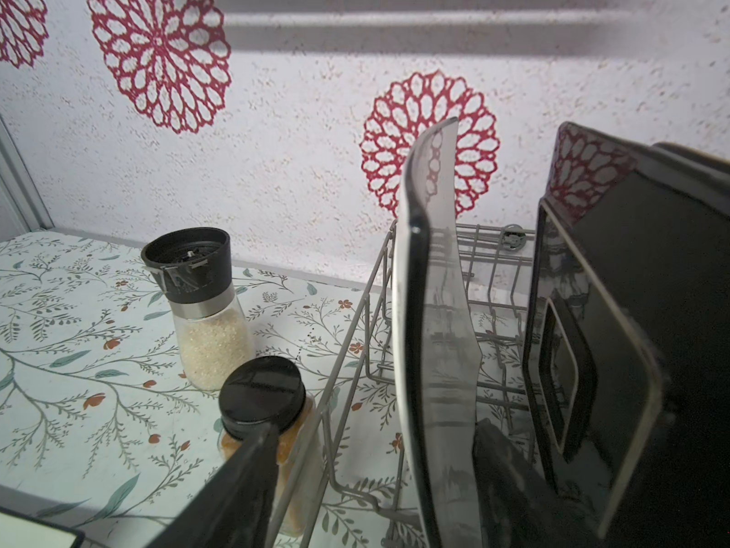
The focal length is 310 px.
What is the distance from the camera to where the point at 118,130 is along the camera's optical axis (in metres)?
0.490

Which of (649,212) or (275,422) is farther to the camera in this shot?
(275,422)

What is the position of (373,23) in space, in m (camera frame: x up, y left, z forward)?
(0.255, -0.010, 0.327)

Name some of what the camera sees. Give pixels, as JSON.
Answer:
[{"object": "upright cream plate", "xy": [440, 332]}]

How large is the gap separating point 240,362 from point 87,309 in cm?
25.0

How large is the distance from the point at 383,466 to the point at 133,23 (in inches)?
22.36

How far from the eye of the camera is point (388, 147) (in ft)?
1.263

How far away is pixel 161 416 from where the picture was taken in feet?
0.898

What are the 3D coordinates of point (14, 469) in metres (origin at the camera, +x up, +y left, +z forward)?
(-0.135, 0.258, 0.241)

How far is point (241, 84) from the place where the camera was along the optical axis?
401mm

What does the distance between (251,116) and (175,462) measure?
1.237 feet

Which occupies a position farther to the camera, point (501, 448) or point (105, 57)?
point (105, 57)

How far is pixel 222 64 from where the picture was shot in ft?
1.301

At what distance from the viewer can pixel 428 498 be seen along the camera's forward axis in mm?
72

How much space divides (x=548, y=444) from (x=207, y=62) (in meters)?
0.522

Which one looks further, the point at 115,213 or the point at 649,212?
the point at 115,213

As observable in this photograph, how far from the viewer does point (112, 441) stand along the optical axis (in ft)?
0.844

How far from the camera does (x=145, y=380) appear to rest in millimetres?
306
